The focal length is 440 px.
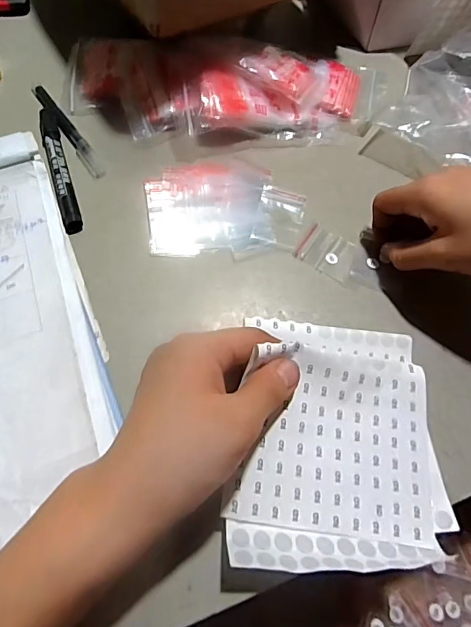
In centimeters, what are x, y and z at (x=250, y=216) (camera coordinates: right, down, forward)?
(1.2, -8.5, 36.9)

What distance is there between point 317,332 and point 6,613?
21.4 centimetres

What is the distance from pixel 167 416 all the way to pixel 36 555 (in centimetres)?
7.9

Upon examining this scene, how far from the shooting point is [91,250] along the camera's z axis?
1.135 feet

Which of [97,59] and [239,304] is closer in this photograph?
[239,304]

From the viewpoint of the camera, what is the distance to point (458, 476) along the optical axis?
0.319 metres

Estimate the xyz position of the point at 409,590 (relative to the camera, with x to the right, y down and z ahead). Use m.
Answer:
(0.132, 0.205, 0.403)

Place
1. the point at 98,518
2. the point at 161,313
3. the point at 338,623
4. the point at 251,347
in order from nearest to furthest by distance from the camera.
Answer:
the point at 98,518, the point at 251,347, the point at 161,313, the point at 338,623

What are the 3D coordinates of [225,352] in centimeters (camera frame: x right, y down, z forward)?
(-0.6, 1.8, 25.7)

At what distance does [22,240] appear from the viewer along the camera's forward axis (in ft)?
1.089

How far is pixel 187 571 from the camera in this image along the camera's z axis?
280 millimetres

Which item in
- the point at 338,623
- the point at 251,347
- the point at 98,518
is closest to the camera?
the point at 98,518

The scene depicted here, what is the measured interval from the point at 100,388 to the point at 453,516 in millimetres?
230

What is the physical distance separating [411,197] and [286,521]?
221 mm

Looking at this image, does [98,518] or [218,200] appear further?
[218,200]

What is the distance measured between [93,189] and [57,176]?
3.2 cm

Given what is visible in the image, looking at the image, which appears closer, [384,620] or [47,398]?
[47,398]

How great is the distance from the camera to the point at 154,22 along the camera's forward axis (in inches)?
13.14

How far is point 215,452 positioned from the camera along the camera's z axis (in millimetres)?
223

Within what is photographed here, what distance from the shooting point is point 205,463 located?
220 millimetres

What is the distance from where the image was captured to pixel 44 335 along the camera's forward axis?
0.310m

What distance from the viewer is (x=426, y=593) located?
1.324 feet

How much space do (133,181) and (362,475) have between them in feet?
0.925
